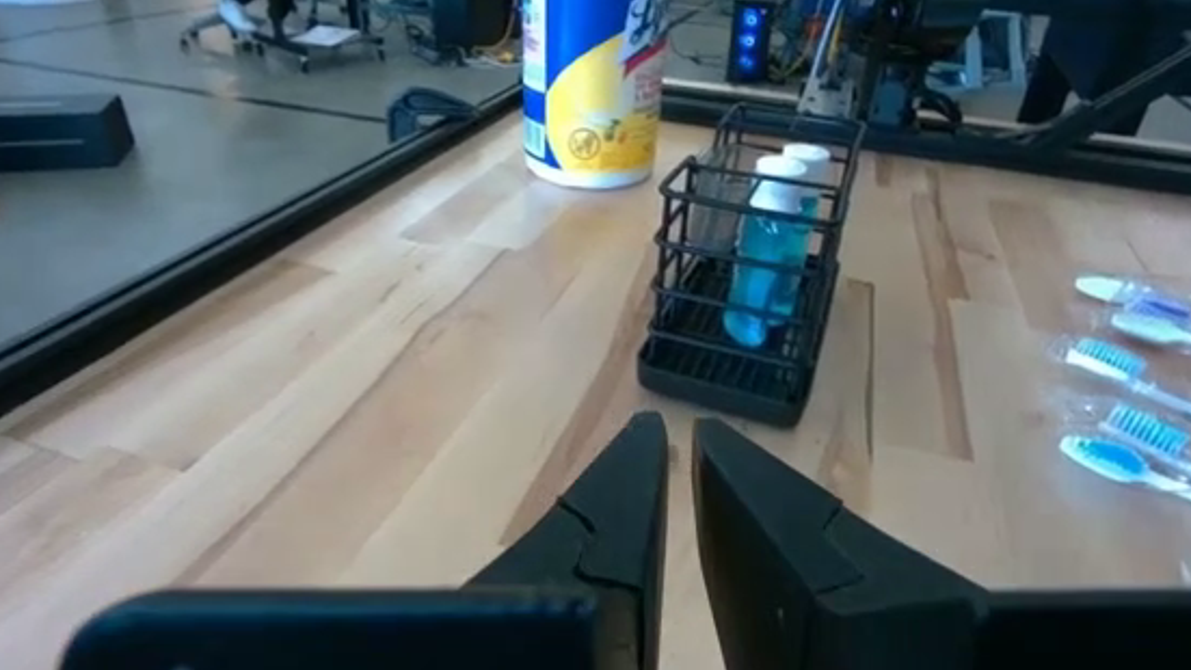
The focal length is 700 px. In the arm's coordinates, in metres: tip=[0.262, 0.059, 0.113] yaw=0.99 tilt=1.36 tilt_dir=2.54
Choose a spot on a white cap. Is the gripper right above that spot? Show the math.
White cap: at (774, 189)
Going straight down, the gripper lands: below the image
Offset right in the image ≈ 0.066 m
Offset up in the image ≈ 0.224 m
Image right, in the arm's axes = (cos(yaw), sin(yaw)) = (cos(0.99), sin(0.99)) = (0.549, 0.836)
Image up, in the arm's axes = (-sin(yaw), cos(yaw)) = (-0.836, 0.549)
Move = offset right * image right + offset up * image up = 0.066 * (0.549, 0.836) + 0.224 * (-0.836, 0.549) = (-0.151, 0.178) m
Target = tip + move = (0.262, 0.059) + (-0.151, 0.178) = (0.111, 0.237) m
Length of the move = sqrt((-0.151)^2 + 0.178^2) = 0.233 m
Lined up (within 0.02 m)? 0.233 >= 0.02, so no
